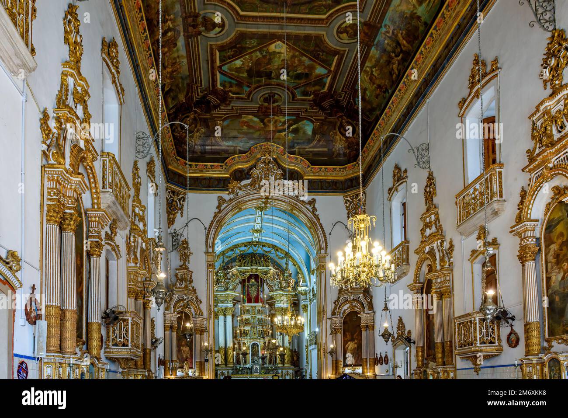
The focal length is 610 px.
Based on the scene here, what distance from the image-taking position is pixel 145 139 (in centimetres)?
1727

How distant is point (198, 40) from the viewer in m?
19.6

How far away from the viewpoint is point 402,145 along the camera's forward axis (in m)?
20.2

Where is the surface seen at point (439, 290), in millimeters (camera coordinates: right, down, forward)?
(4003, 2111, 15836)

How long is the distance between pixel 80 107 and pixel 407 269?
11.9m

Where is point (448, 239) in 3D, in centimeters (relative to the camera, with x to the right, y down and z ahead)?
(416, 78, 1558)

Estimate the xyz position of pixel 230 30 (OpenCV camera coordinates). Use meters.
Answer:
(-1.68, -5.63, 19.44)

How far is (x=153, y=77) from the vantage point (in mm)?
18125

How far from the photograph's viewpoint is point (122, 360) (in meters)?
13.1

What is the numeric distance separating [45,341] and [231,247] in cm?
3221

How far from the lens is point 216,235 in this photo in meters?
25.4

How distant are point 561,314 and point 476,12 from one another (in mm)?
7397

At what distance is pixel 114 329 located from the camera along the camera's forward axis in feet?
40.7

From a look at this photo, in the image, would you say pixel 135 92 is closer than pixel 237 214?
Yes

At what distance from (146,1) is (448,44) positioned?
25.8 ft

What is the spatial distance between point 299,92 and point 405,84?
557 cm

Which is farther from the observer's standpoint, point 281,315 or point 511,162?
point 281,315

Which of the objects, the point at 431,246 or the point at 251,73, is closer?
the point at 431,246

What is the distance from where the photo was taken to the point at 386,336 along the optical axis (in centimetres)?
1973

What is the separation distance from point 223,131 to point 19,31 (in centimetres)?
1877

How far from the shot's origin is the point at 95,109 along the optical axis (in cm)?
1163

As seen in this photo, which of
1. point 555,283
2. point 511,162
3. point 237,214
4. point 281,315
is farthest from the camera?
point 281,315

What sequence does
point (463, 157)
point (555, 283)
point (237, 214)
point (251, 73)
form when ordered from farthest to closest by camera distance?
point (237, 214)
point (251, 73)
point (463, 157)
point (555, 283)
